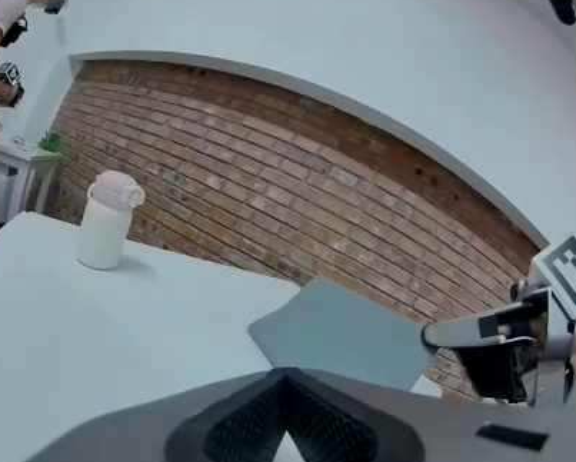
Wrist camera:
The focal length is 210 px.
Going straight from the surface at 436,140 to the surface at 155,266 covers 911 millimetres.
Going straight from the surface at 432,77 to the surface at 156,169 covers 1213 millimetres.
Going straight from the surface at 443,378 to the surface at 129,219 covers 1236 millimetres.
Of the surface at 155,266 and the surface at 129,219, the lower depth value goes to the surface at 129,219.
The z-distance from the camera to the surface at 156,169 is 893 millimetres.
